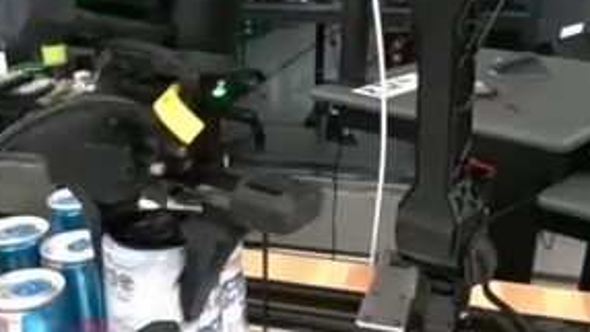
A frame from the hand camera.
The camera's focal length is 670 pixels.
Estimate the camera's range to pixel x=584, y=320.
That's 70 cm.
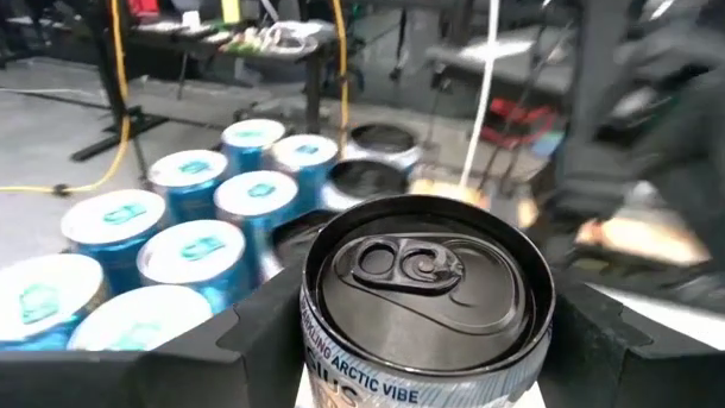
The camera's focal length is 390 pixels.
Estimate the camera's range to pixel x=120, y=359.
That's 4 cm.
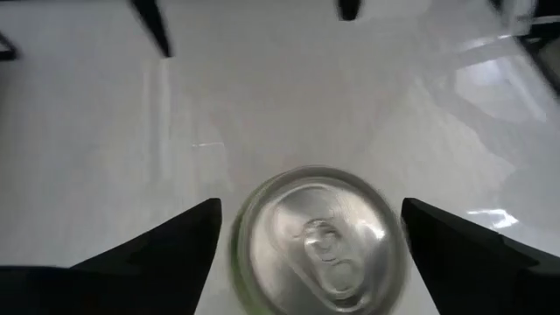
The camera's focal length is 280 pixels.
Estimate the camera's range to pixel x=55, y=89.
That's 25 cm.
